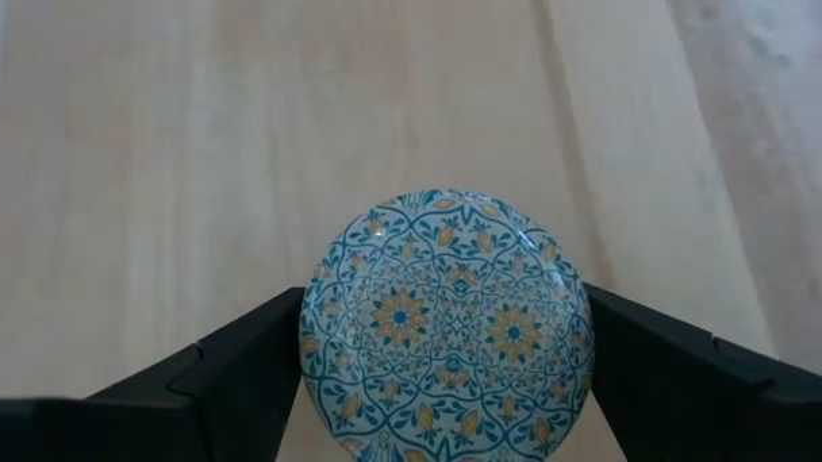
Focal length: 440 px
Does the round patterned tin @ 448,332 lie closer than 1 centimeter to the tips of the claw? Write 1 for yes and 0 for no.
0
